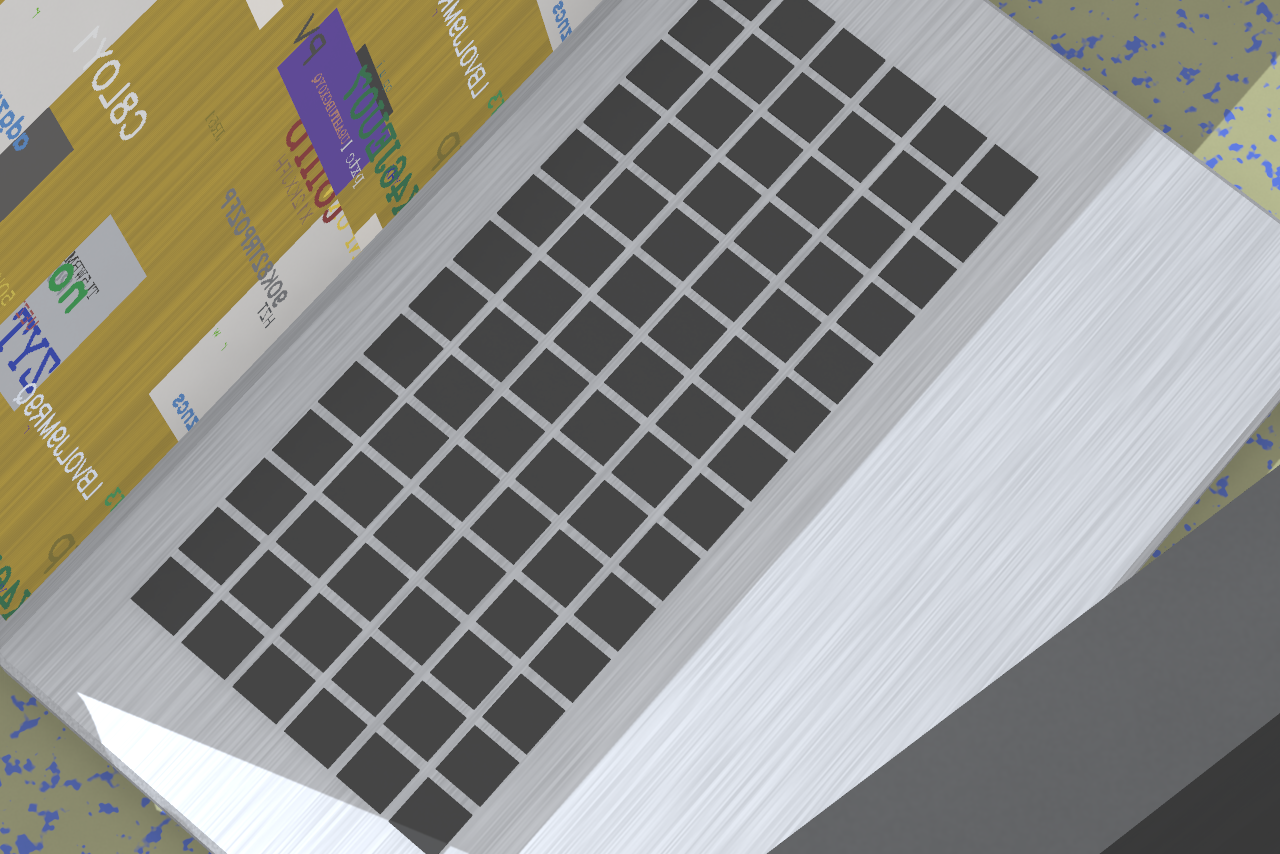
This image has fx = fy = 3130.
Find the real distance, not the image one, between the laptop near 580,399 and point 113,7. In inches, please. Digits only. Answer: 7.9
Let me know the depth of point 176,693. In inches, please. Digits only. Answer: 33.5
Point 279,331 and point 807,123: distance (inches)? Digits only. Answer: 6.5
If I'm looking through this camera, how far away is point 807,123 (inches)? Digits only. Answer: 35.8
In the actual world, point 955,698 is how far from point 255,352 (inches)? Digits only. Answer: 8.5
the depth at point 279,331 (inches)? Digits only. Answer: 34.4
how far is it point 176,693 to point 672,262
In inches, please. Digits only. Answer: 7.3
